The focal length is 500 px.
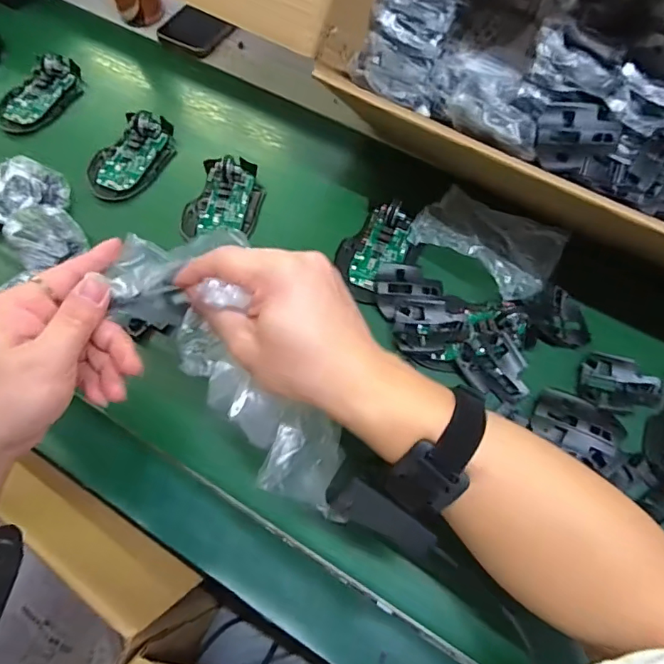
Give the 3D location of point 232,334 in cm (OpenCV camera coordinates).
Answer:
(-5.8, 0.2, 29.2)

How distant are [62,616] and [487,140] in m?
0.76

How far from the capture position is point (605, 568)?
0.26 meters

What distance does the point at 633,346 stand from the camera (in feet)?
1.55

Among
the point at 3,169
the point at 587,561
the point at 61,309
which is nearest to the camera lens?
the point at 587,561

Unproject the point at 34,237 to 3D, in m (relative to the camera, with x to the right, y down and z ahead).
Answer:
(-0.279, -0.089, 0.467)

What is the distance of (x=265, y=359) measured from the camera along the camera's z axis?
0.910 feet

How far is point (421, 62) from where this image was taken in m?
0.46

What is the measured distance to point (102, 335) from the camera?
1.034 feet

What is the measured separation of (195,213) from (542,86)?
1.121 feet

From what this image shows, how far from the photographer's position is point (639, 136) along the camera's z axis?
42.0 centimetres

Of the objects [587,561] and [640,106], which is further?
[640,106]

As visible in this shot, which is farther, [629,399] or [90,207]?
[90,207]

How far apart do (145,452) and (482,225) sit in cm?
37.6

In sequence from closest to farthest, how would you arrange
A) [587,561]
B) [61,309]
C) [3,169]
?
[587,561], [61,309], [3,169]

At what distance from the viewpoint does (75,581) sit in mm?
339

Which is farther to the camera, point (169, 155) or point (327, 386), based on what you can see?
point (169, 155)

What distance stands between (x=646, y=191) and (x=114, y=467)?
50.1cm

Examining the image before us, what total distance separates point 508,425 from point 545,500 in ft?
0.14

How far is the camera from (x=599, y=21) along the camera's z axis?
44.3 centimetres

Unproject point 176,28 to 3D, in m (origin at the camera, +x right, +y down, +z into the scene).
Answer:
(-0.206, -0.402, 0.661)

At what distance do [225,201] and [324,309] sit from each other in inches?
11.32

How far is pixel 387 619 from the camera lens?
374 mm
